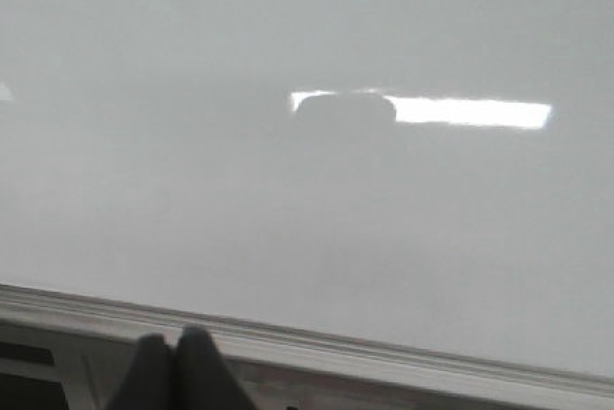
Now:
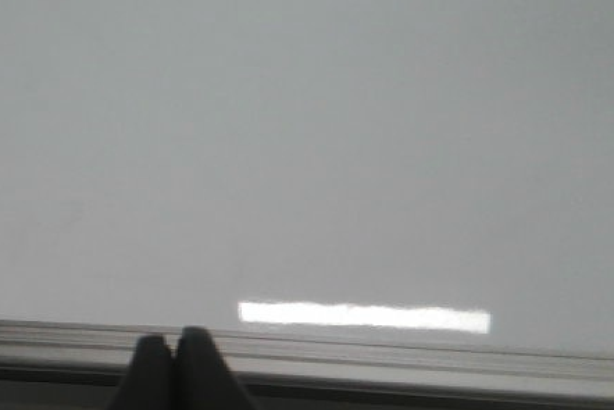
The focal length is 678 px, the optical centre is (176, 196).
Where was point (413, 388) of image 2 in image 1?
[486, 402]
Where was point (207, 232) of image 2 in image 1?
[297, 236]
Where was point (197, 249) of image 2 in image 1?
[286, 251]
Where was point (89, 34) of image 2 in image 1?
[178, 10]
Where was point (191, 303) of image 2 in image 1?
[276, 301]
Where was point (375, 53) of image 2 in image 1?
[502, 59]
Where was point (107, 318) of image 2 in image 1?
[195, 307]
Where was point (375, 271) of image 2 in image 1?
[465, 290]
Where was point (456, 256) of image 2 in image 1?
[552, 283]
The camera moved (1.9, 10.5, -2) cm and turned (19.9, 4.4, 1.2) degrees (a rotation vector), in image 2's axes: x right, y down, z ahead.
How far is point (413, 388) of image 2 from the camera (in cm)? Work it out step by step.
Match in image 1: (486, 402)
Lens distortion: small
With the camera's turn undone = (486, 402) rotated by (-19.9, -4.4, -1.2) degrees = (483, 681)
Parallax in y = 681 - 388 = 293 px
Pixels from centre = 681 - 196 = 485 px
Depth = (focal length · move down - pixels from centre · move ahead) / parallax = (678 · 10.5 - 485 · (-2)) / 293 = (7119 - (-970)) / 293 = 8089 / 293 = 27.6 cm
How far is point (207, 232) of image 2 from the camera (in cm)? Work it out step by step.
Match in image 1: (297, 236)
Lens distortion: small
With the camera's turn undone = (297, 236) rotated by (-19.9, -4.4, -1.2) degrees = (255, 483)
Parallax in y = 483 - 232 = 251 px
Pixels from centre = 483 - 196 = 287 px
Depth = (focal length · move down - pixels from centre · move ahead) / parallax = (678 · 10.5 - 287 · (-2)) / 251 = (7119 - (-574)) / 251 = 7693 / 251 = 30.6 cm
